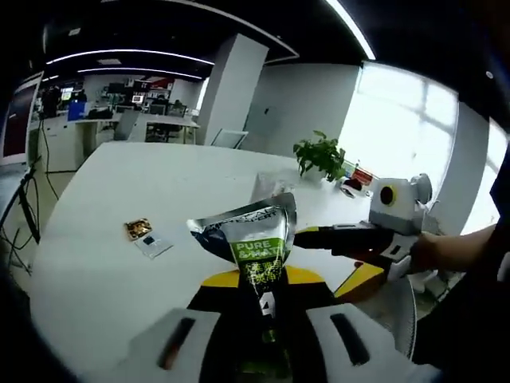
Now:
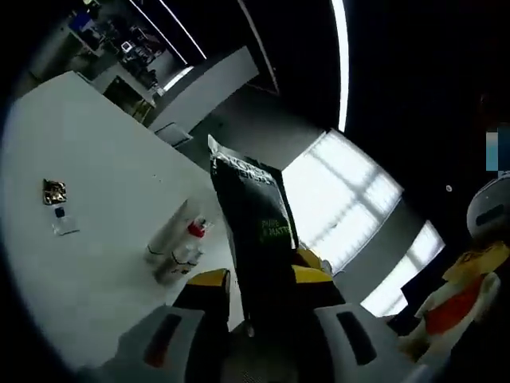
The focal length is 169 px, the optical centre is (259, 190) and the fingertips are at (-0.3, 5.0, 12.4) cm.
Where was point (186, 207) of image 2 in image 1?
[261, 183]
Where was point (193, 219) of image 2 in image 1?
[272, 191]
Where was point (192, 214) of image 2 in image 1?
[269, 187]
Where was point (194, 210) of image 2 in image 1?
[269, 183]
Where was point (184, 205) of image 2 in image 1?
[257, 182]
